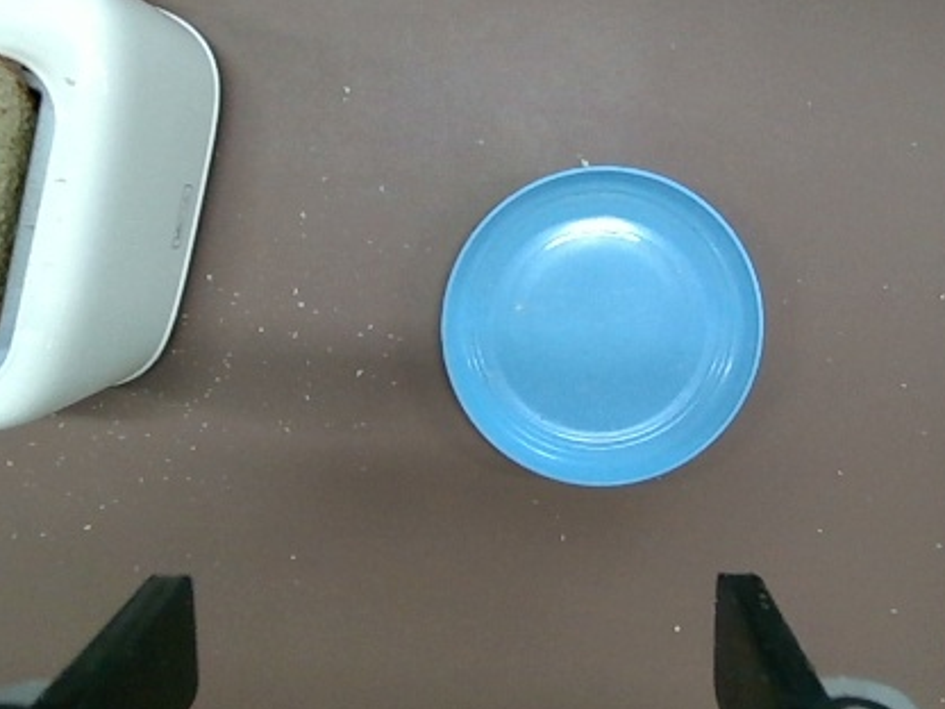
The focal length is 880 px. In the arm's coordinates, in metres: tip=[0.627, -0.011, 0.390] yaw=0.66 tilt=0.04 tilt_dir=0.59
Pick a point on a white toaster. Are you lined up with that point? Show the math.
White toaster: pixel (126, 78)
Going straight down, the gripper lands at: (475, 304)
Gap right in the image: about -0.156 m
Gap up in the image: about 0.127 m
Image right, in the arm's axes = (cos(yaw), sin(yaw)) = (cos(0.66), sin(0.66)) = (0.790, 0.613)
Image up, in the arm's axes = (-sin(yaw), cos(yaw)) = (-0.613, 0.790)
Move = gap right * image right + gap up * image up = -0.156 * (0.790, 0.613) + 0.127 * (-0.613, 0.790) = (-0.201, 0.005) m
Target = tip + move = (0.627, -0.011) + (-0.201, 0.005) = (0.426, -0.006) m
Distance to move = sqrt((-0.201)^2 + 0.005^2) = 0.201 m
Lined up (within 0.02 m)? 0.201 >= 0.02, so no
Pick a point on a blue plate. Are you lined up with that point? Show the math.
Blue plate: pixel (605, 305)
Going straight down, the gripper lands at: (475, 304)
Gap right in the image: about 0.082 m
Gap up in the image: about -0.004 m
Image right, in the arm's axes = (cos(yaw), sin(yaw)) = (cos(0.66), sin(0.66)) = (0.790, 0.613)
Image up, in the arm's axes = (-sin(yaw), cos(yaw)) = (-0.613, 0.790)
Move = gap right * image right + gap up * image up = 0.082 * (0.790, 0.613) + (-0.004) * (-0.613, 0.790) = (0.067, 0.047) m
Target = tip + move = (0.627, -0.011) + (0.067, 0.047) = (0.694, 0.036) m
Distance to move = sqrt(0.067^2 + 0.047^2) = 0.082 m
Lined up (within 0.02 m)? 0.082 >= 0.02, so no
